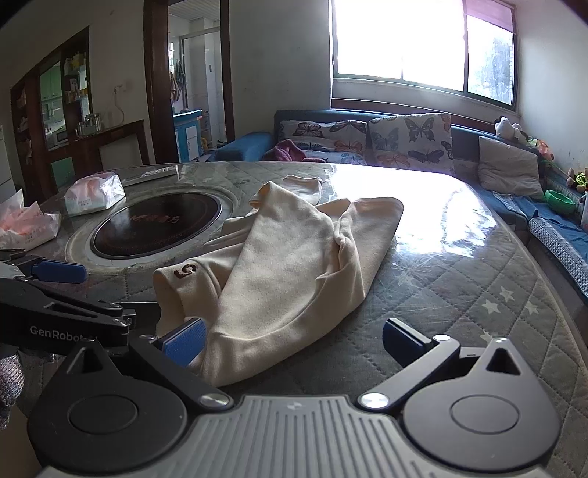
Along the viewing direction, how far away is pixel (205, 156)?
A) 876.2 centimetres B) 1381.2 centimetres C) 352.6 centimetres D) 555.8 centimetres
C
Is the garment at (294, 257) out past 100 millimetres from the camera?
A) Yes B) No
A
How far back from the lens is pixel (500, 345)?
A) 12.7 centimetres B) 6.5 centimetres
B
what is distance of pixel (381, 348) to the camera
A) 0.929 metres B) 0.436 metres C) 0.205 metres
C
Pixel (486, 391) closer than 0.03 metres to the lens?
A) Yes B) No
B
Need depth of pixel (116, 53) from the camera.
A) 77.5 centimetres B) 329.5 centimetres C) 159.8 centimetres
C
